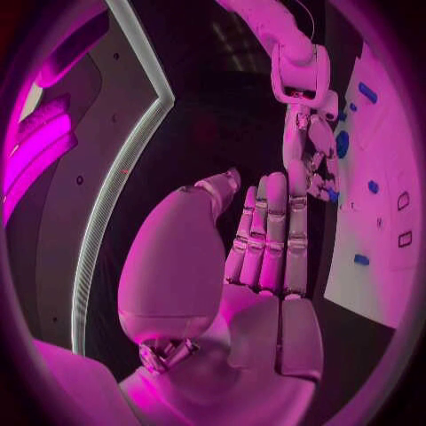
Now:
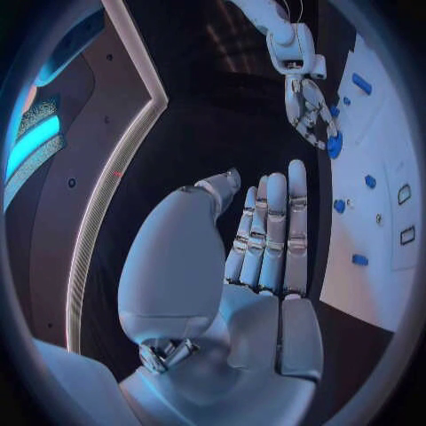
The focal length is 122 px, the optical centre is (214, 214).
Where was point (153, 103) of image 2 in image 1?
[160, 102]
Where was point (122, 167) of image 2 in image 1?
[129, 165]
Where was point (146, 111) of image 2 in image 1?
[153, 109]
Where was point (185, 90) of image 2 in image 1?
[191, 90]
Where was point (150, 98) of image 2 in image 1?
[157, 97]
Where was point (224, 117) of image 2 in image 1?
[231, 117]
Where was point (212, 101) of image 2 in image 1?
[218, 100]
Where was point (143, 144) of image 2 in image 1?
[150, 142]
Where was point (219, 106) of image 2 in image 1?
[226, 106]
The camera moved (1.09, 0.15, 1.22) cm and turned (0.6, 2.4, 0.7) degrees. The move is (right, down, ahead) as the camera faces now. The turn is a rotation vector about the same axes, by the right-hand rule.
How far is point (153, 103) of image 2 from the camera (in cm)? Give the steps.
Match in image 1: (160, 102)
Lens distortion: too large to triangulate
Depth ≈ 113.0 cm
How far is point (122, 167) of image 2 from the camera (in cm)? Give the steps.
Match in image 1: (129, 165)
Lens distortion: too large to triangulate
Depth ≈ 95.2 cm
